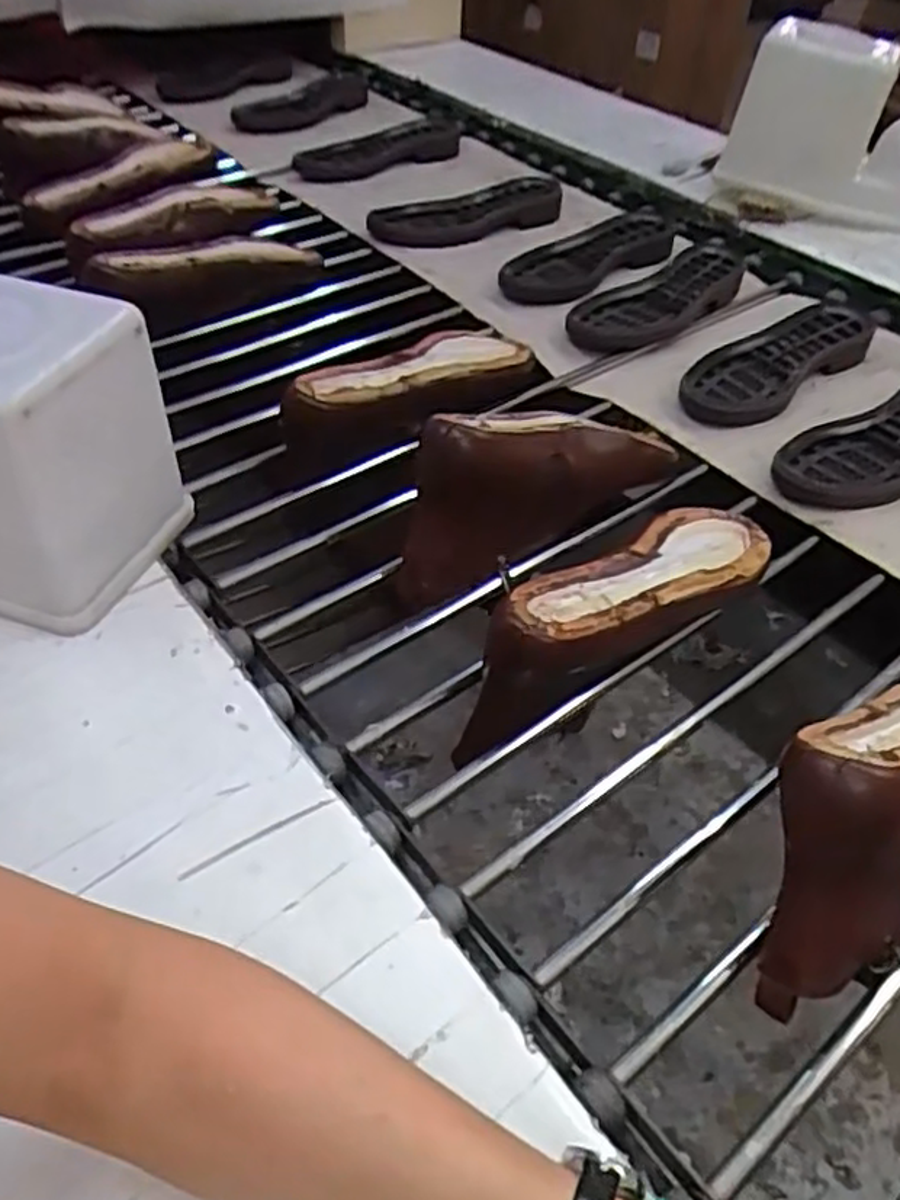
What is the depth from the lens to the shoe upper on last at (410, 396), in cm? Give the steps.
Edge pixels: (287, 453), (533, 353)
Real size parallel to the image plane ≈ 22.7 cm
Size in pixels = sqrt((533 - 287)^2 + (453 - 353)^2) = 266 px
Focal length ≈ 900 px
Distance from the camera = focal length * real size / size in pixels = 900 * 22.7 / 266 = 76.8 cm
